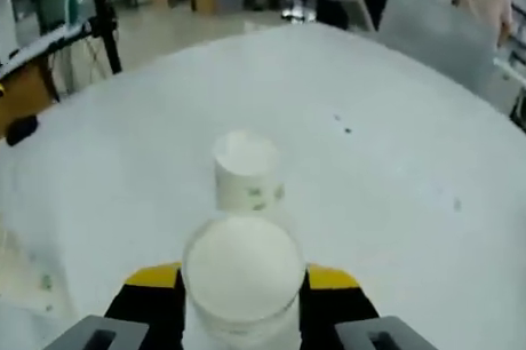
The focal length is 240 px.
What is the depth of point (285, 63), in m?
0.527
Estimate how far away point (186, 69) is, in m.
0.520
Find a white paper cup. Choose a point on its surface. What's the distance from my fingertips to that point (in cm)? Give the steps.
Where the fingertips would meet: at (260, 258), depth ≈ 12.8 cm
White paper cup: at (248, 184), depth ≈ 18.1 cm
Forward = object depth - fingertip depth = 18.1 - 12.8 = 5.3 cm
Right of the fingertips ≈ -0.5 cm
Down from the fingertips ≈ -3.7 cm
Total distance = sqrt(forward^2 + right^2 + down^2) = sqrt(5.3^2 + (-0.5)^2 + (-3.7)^2) = 6.5 cm
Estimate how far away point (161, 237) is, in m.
0.226
